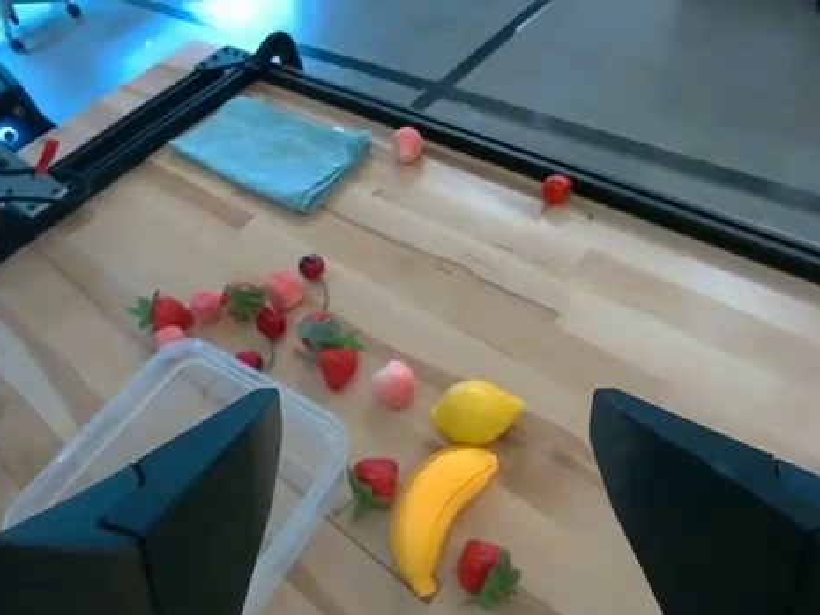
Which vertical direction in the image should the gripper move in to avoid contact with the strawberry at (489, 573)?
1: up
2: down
1

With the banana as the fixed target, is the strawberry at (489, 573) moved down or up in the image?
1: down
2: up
2

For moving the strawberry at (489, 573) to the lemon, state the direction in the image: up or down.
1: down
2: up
2

